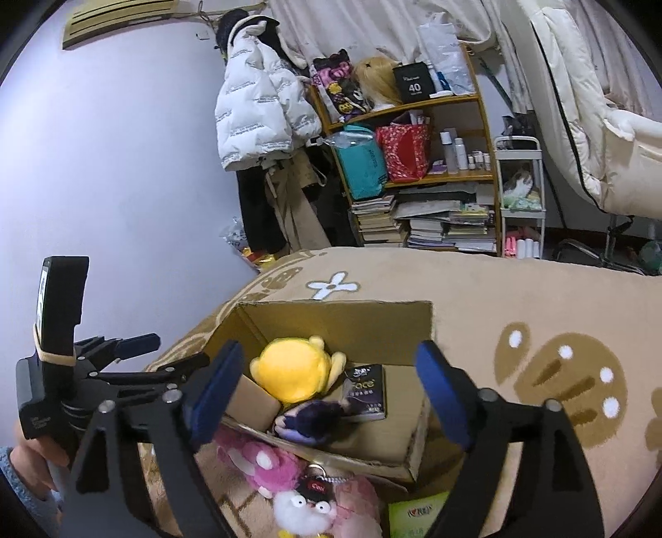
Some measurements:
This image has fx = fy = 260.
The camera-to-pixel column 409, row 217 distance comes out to 110.3 cm.
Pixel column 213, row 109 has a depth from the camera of 112.8 cm.
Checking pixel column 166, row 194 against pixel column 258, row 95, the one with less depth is pixel column 258, row 95.
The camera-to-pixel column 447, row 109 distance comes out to 89.9 cm.
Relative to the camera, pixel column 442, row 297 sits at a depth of 37.6 cm.
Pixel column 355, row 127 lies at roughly 96.6 cm from the camera.
